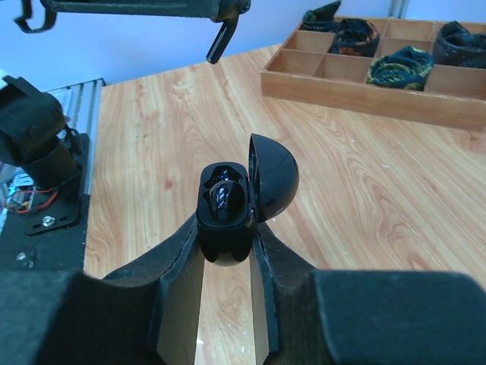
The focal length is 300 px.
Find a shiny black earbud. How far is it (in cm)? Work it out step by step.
Location: (237, 199)
Edge pixels: (200, 244), (280, 144)
Apparent size = sqrt((280 - 200)^2 + (244 - 144)^2) = 128 px
Actual size ≈ 4.9 cm
Depth = focal length * actual size / apparent size = 300 * 4.9 / 128 = 11.5 cm
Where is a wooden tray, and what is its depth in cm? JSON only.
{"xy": [458, 89], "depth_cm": 47.5}
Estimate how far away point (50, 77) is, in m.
0.636
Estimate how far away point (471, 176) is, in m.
0.374
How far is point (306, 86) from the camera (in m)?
0.493
